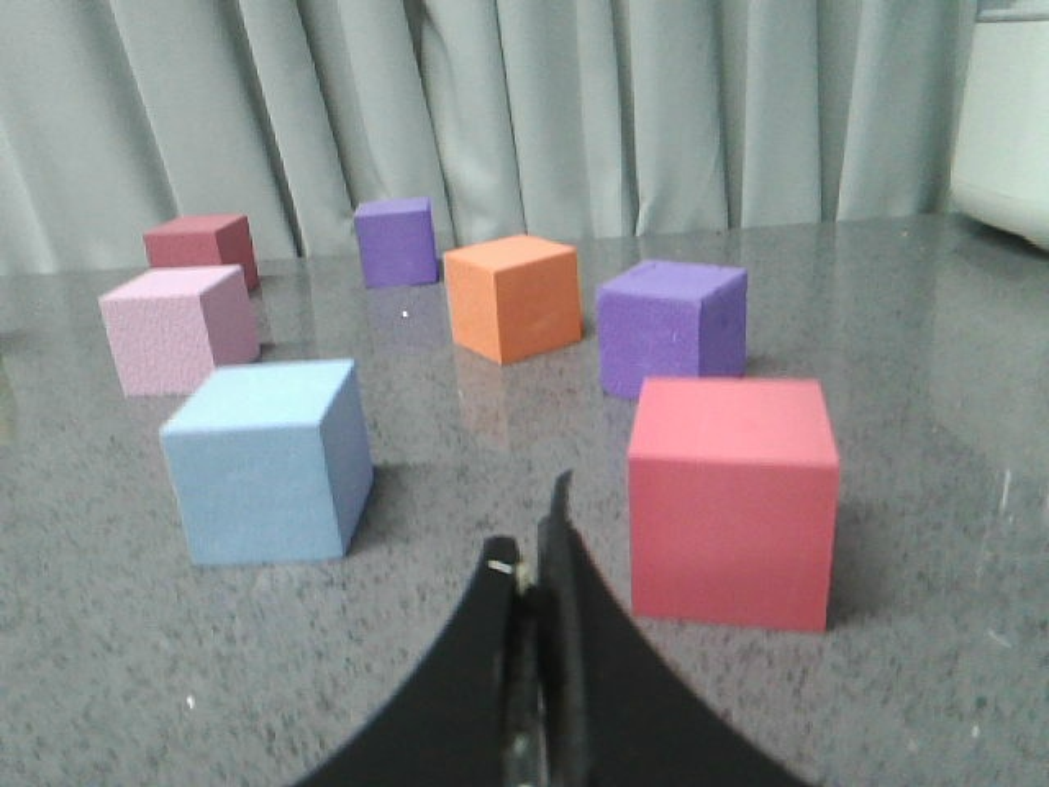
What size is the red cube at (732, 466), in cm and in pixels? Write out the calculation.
Real span ≈ 8.2 cm
Endpoints: (731, 624), (734, 380)
Apparent span = √((734 - 731)² + (624 - 380)²) = 244 px
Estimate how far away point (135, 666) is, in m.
0.266
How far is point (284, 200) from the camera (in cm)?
77.7
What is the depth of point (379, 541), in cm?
32.2
